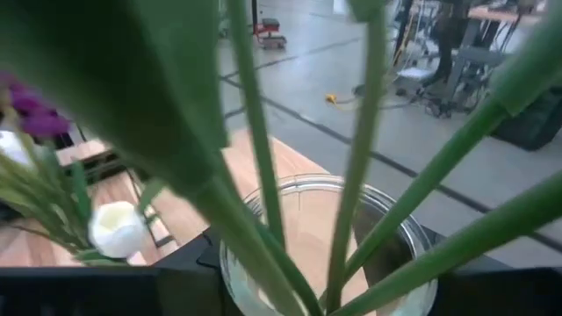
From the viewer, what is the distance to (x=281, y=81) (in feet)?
10.514

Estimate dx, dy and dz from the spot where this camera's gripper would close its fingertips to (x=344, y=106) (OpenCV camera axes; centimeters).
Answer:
(58.6, -52.3, 261.1)

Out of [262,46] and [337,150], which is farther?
[262,46]

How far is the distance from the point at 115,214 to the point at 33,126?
0.339 ft

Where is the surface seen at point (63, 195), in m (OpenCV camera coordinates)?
(-0.194, 0.032, 0.251)

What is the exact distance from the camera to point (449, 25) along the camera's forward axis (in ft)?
8.759

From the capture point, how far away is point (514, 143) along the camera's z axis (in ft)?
7.384

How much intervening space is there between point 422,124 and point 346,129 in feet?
2.387

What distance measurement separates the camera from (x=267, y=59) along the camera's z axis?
373.8 centimetres

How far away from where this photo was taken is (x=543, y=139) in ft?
7.090

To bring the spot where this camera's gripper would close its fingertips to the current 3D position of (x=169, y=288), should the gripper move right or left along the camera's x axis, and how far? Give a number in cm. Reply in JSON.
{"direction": "left", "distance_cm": 2.5}

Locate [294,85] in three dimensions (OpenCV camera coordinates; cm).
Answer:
(13.6, -80.2, 309.6)

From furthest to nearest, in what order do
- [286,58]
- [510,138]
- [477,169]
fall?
[286,58] > [510,138] > [477,169]

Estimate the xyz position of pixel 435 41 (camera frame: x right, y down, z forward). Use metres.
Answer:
(1.552, -1.196, 2.871)

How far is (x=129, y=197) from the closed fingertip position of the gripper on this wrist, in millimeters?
525

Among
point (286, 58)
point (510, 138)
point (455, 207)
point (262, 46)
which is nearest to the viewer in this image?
point (455, 207)

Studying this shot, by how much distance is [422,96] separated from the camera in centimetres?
289.7

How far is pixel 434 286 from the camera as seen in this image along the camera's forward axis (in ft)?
0.198

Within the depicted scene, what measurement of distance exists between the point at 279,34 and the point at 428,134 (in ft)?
10.022

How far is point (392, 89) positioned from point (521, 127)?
1.226 metres

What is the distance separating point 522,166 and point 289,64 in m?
2.593

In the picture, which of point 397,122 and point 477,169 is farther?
point 397,122

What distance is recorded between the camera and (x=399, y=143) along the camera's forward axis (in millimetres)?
2279

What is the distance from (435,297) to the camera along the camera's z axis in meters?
0.060

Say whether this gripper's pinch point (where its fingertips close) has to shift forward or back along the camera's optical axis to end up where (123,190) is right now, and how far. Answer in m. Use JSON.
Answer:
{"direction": "forward", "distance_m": 0.440}

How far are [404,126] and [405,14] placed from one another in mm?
1411

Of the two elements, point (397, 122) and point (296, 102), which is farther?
point (296, 102)
